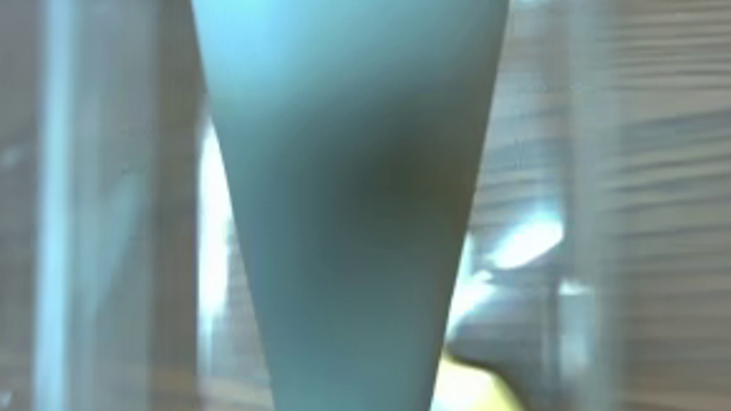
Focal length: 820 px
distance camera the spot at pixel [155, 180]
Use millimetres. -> About 388 millimetres.
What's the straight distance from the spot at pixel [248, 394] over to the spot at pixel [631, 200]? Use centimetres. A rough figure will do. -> About 19 centimetres.
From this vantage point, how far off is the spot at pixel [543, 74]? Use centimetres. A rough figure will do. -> About 35 centimetres.
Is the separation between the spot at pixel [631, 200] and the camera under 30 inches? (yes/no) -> Yes.
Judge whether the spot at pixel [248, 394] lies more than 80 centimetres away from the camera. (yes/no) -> No.
